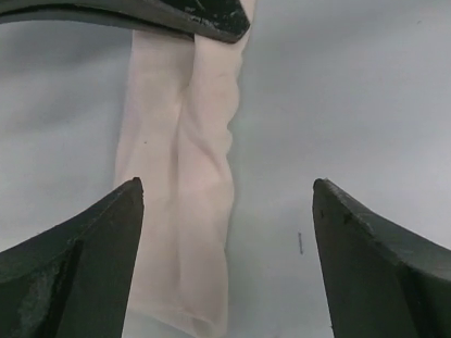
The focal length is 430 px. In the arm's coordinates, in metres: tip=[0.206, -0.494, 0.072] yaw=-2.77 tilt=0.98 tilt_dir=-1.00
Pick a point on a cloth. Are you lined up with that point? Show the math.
Cloth: at (180, 104)
Where the gripper would land if lowered straight down: (260, 185)
Gap right in the image ≈ -0.037 m
Gap up in the image ≈ 0.039 m
Image right, in the arm's axes = (cos(yaw), sin(yaw)) = (cos(-2.77), sin(-2.77)) = (-0.932, -0.363)
Image up, in the arm's axes = (-sin(yaw), cos(yaw)) = (0.363, -0.932)
Move = gap right × image right + gap up × image up = -0.037 × (-0.932, -0.363) + 0.039 × (0.363, -0.932) = (0.049, -0.023) m
Goal = tip + move = (0.206, -0.494) + (0.049, -0.023) = (0.255, -0.517) m
Length of the move = √(0.049² + (-0.023)²) = 0.054 m
Lined up (within 0.02 m)? 0.054 ≥ 0.02, so no
